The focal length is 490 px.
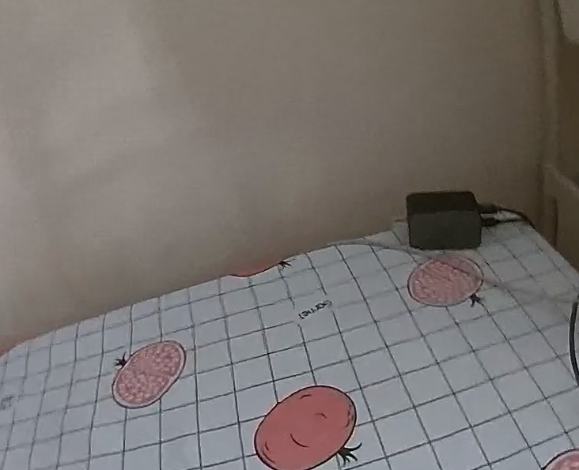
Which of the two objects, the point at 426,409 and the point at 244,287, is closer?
the point at 426,409

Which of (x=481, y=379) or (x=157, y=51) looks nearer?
(x=481, y=379)

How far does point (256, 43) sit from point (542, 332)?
37.7 centimetres

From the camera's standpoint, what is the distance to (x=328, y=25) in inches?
18.80

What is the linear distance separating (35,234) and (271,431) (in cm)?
35.9

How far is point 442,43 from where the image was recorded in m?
0.510

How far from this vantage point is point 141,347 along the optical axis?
0.435m

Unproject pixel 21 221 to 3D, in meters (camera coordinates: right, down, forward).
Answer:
(-0.297, -0.028, 0.489)

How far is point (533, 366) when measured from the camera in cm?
32.0

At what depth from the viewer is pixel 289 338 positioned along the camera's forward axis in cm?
40.1

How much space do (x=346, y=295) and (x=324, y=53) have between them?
257 millimetres

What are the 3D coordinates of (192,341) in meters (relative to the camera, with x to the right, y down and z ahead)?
(-0.088, 0.096, 0.426)

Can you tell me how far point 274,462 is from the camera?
0.301 meters

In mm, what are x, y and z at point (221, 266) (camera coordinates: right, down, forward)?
(-81, 37, 576)

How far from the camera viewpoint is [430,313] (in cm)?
39.3

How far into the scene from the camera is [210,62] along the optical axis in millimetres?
476

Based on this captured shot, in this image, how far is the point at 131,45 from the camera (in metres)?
0.450

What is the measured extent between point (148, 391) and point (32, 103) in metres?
0.314

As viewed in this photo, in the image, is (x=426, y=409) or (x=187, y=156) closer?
(x=426, y=409)

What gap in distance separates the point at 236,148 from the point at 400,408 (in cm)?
32.3

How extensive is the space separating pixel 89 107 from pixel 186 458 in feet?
1.167
